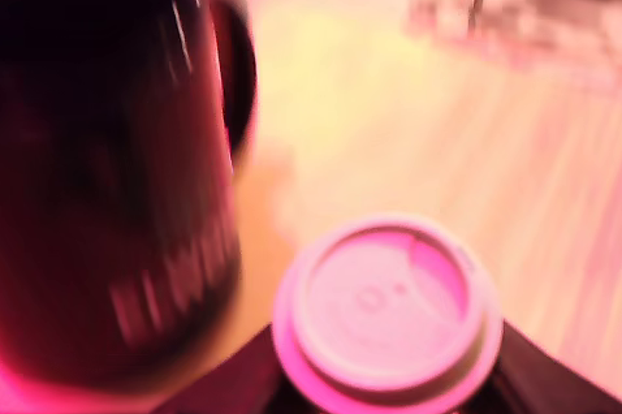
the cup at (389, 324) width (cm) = 3
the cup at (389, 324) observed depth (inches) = 3
